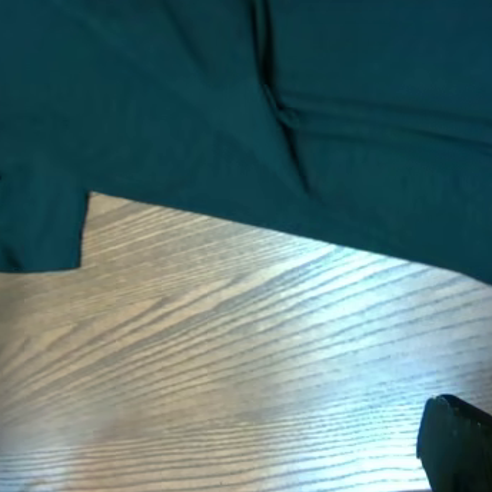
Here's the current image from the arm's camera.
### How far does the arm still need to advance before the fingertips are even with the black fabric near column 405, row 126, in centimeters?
About 25 centimeters.

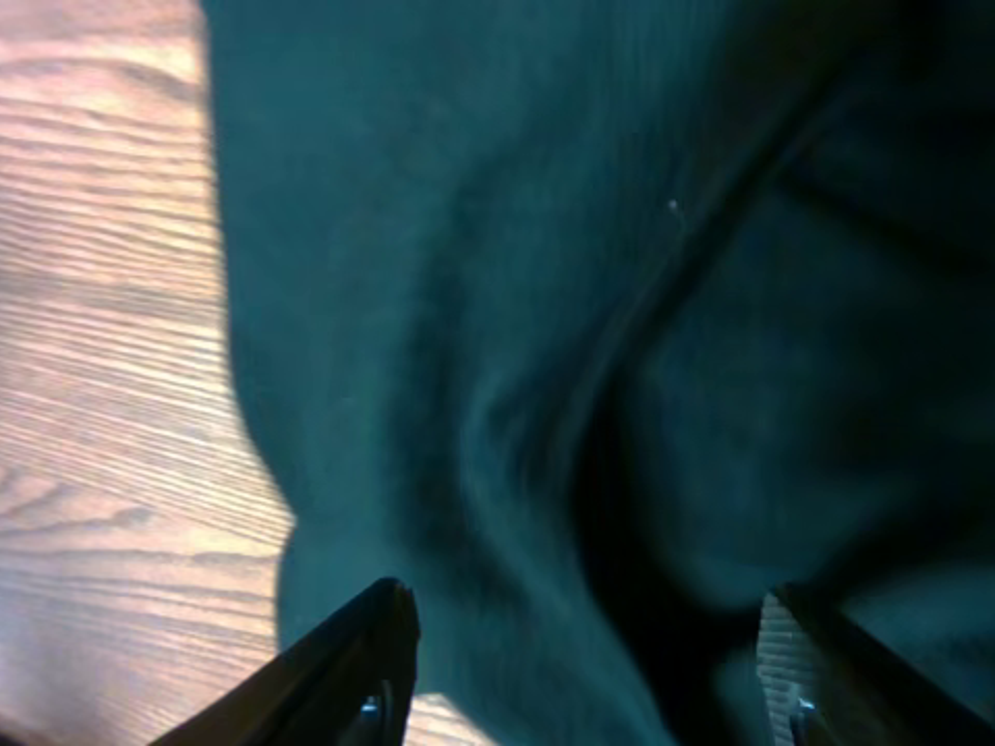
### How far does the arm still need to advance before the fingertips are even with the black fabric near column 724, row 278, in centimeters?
About 7 centimeters.

